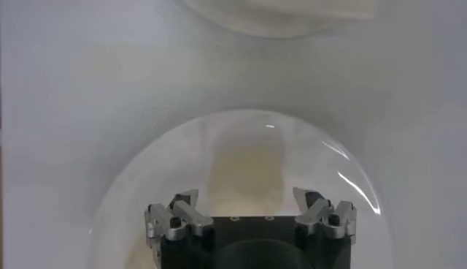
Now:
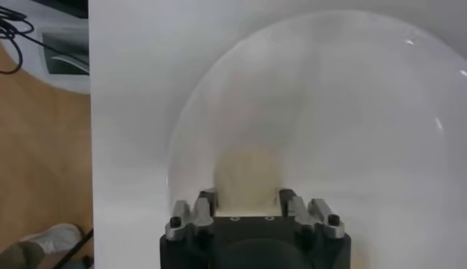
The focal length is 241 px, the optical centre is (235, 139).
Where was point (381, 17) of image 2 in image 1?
[274, 111]
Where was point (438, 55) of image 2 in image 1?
[323, 140]
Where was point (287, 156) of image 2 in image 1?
hidden
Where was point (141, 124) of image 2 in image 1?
[60, 217]
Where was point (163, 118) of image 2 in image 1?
[83, 210]
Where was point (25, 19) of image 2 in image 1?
out of view
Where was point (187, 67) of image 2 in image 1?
[106, 160]
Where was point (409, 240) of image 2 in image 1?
out of view
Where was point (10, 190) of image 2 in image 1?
out of view
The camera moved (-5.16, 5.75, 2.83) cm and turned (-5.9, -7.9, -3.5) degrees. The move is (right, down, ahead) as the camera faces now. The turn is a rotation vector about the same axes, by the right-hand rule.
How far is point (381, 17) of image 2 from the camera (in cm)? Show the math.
In image 1: (274, 111)
Lens distortion: small
With the camera's turn undone = (274, 111) rotated by (5.9, 7.9, 3.5) degrees = (313, 88)
Parallax in y = 88 - 17 = 71 px
Pixels from centre = 88 - 139 = -51 px
Depth = (focal length × move down - pixels from centre × move ahead) / parallax = (241 × 5.75 - (-51) × 2.83) / 71 = (1385.75 - (-144.33)) / 71 = 1530.08 / 71 = 21.6 cm
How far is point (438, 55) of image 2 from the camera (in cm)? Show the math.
In image 1: (323, 140)
Lens distortion: small
With the camera's turn undone = (323, 140) rotated by (5.9, 7.9, 3.5) degrees = (364, 121)
Parallax in x = 364 - 438 = -74 px
Pixels from centre = 364 - 235 = 129 px
Depth = (focal length × move right - pixels from centre × move ahead) / parallax = (241 × (-5.16) - 129 × 2.83) / (-74) = (-1243.56 - 365.07) / (-74) = -1608.63 / (-74) = 21.7 cm
